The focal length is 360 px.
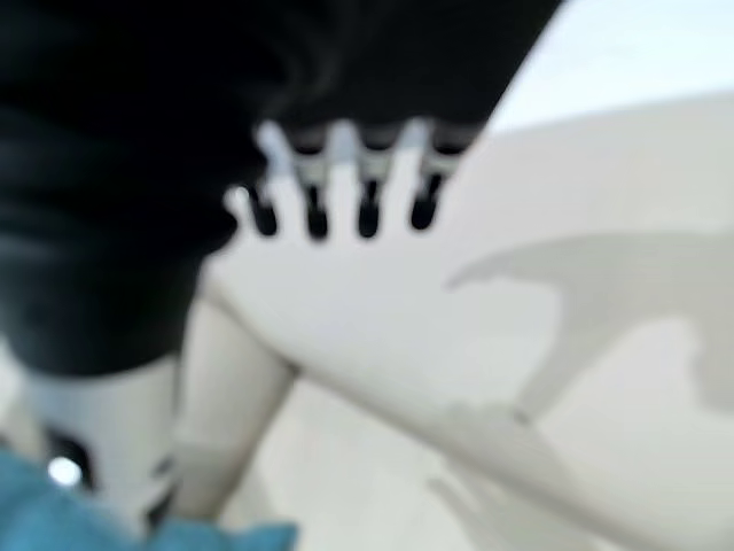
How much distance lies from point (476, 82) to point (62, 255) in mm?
85

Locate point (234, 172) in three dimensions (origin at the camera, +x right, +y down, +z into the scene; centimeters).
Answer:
(-2.0, -2.0, 6.2)

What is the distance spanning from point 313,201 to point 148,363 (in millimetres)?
103

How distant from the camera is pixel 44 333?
0.077 m

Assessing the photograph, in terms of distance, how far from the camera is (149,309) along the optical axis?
7.9cm

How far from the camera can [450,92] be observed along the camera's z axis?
0.078 metres

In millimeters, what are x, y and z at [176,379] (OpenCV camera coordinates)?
(-51, 25, 106)

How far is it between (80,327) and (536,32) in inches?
4.24

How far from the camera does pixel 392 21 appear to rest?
6.2 centimetres

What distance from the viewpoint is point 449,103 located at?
0.271 feet

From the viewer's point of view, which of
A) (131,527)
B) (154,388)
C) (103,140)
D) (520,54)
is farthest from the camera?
(131,527)

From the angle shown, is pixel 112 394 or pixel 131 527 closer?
pixel 112 394

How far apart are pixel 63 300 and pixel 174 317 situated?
0.070ft

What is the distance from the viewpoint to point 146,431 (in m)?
0.107

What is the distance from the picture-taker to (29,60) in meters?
0.043

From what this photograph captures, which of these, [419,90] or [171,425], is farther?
[171,425]

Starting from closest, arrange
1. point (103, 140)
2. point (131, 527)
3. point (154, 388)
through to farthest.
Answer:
point (103, 140) → point (154, 388) → point (131, 527)

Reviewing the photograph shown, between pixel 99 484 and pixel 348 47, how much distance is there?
0.455 feet

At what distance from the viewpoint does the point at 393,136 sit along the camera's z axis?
95 mm

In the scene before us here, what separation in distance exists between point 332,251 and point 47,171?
429mm

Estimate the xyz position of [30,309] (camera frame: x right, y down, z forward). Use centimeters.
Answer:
(-6.4, 0.3, 7.3)

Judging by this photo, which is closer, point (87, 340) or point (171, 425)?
point (87, 340)

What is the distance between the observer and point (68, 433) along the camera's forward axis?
0.319ft
